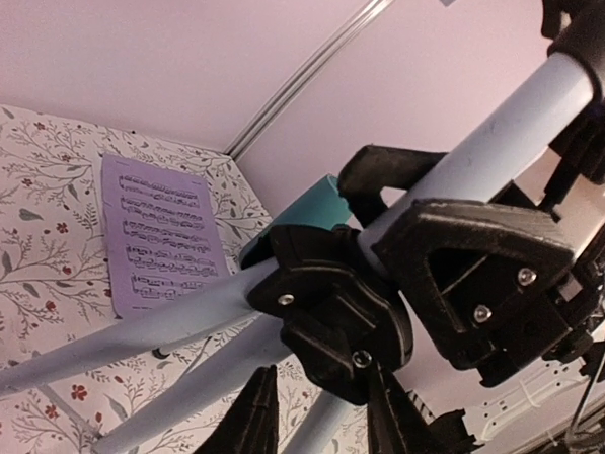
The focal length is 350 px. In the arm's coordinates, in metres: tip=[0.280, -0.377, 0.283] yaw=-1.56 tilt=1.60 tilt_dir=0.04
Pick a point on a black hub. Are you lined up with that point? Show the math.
Black hub: at (324, 312)
Where the gripper would land, going straight down: (322, 381)
Offset right in the image ≈ -0.015 m
Offset up in the image ≈ 0.008 m
Image right, in the arm's axes = (cos(yaw), sin(yaw)) = (cos(-1.56), sin(-1.56)) = (0.011, -1.000)
Image up, in the arm's axes = (-sin(yaw), cos(yaw)) = (1.000, 0.011)
Move = offset right * image right + offset up * image up = -0.015 * (0.011, -1.000) + 0.008 * (1.000, 0.011) = (0.008, 0.015) m
New position = tip + move = (0.280, -0.377) + (0.008, 0.015) = (0.288, -0.362) m
Length of the move = sqrt(0.008^2 + 0.015^2) = 0.017 m
Lined up (within 0.02 m)? 0.017 < 0.02, so yes
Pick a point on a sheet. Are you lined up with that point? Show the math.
Sheet: at (162, 236)
Where the gripper would land, going straight down: (322, 381)
Offset right in the image ≈ -0.071 m
Offset up in the image ≈ 0.349 m
Image right, in the arm's axes = (cos(yaw), sin(yaw)) = (cos(-1.56), sin(-1.56)) = (0.011, -1.000)
Image up, in the arm's axes = (-sin(yaw), cos(yaw)) = (1.000, 0.011)
Move = offset right * image right + offset up * image up = -0.071 * (0.011, -1.000) + 0.349 * (1.000, 0.011) = (0.348, 0.075) m
New position = tip + move = (0.280, -0.377) + (0.348, 0.075) = (0.628, -0.302) m
Length of the move = sqrt(0.348^2 + 0.075^2) = 0.356 m
Lined up (within 0.02 m)? 0.356 >= 0.02, so no
